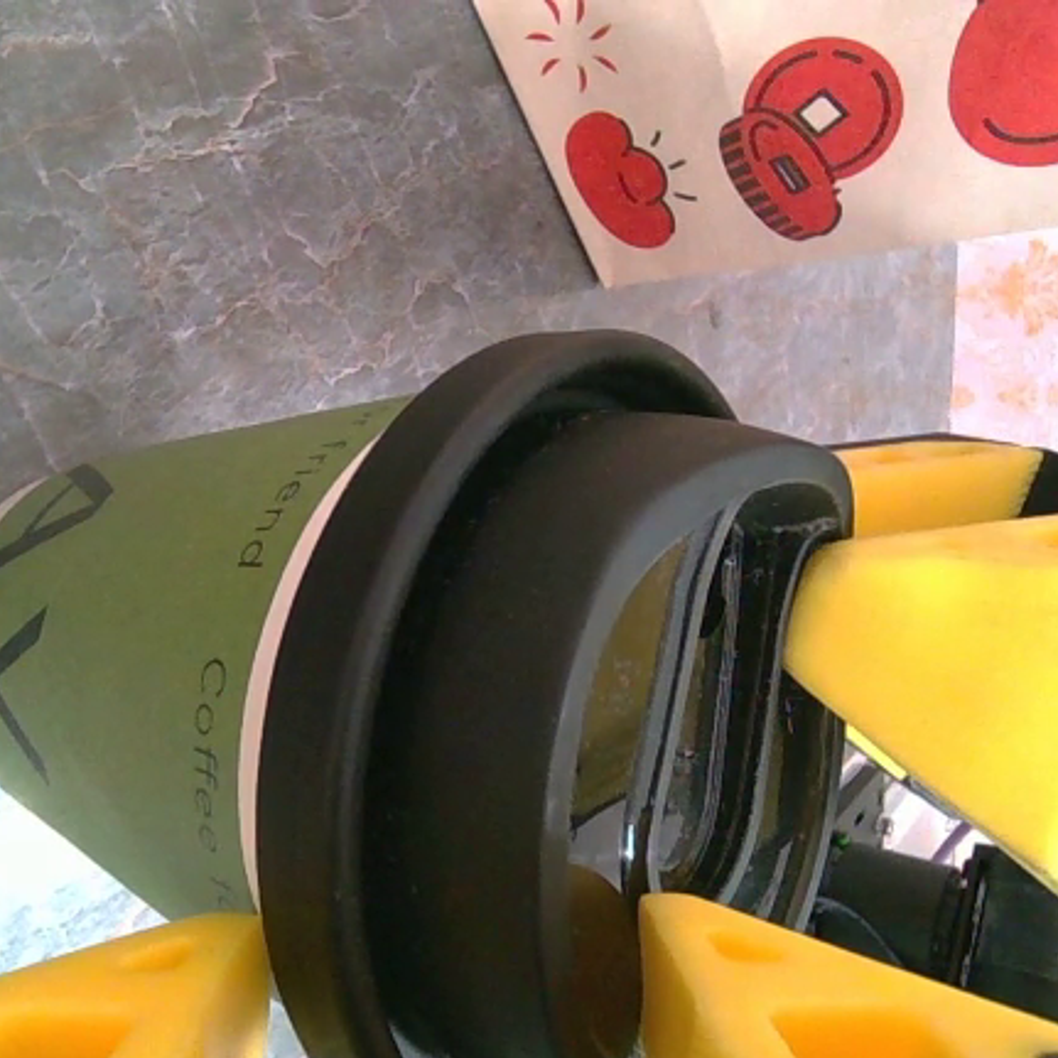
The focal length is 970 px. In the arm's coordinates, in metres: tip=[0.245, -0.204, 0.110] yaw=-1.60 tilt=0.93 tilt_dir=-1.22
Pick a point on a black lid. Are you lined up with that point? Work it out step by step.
Black lid: at (489, 737)
Where the gripper would land if lowered vertically: (439, 948)
Error right in the image ~ -0.009 m (as if seen from straight overhead; perspective puts the point's pixel right of the landing spot)
Error up in the image ~ 0.025 m
Image right, in the arm's axes = (cos(yaw), sin(yaw)) = (cos(-1.60), sin(-1.60)) = (-0.029, -1.000)
Image up, in the arm's axes = (-sin(yaw), cos(yaw)) = (1.000, -0.029)
Move = error right * image right + error up * image up = -0.009 * (-0.029, -1.000) + 0.025 * (1.000, -0.029) = (0.025, 0.008) m
Goal = tip + move = (0.245, -0.204) + (0.025, 0.008) = (0.270, -0.196) m
Distance to move = sqrt(0.025**2 + 0.008**2) = 0.026 m
Lined up (within 0.02 m)? 0.026 >= 0.02, so no
